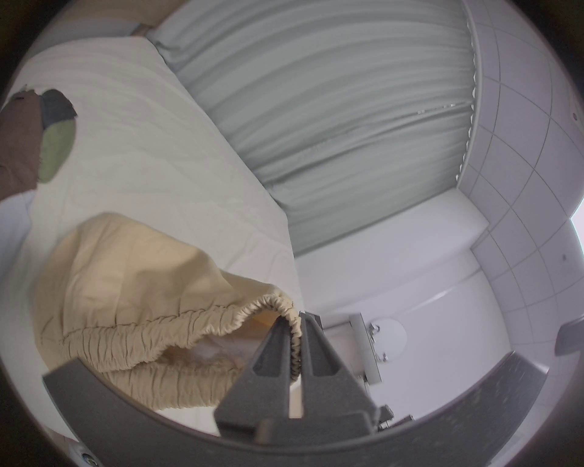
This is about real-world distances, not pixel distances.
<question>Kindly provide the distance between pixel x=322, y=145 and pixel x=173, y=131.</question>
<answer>About 101.5 cm.</answer>
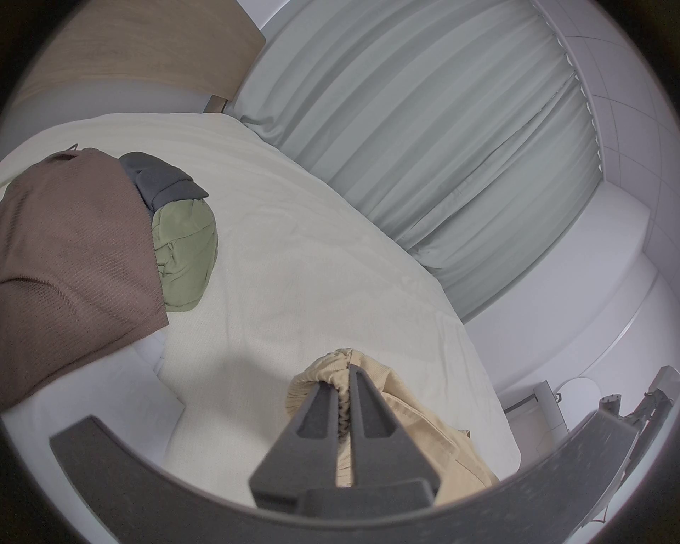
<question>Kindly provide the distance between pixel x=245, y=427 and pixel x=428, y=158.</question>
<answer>About 130.9 cm.</answer>
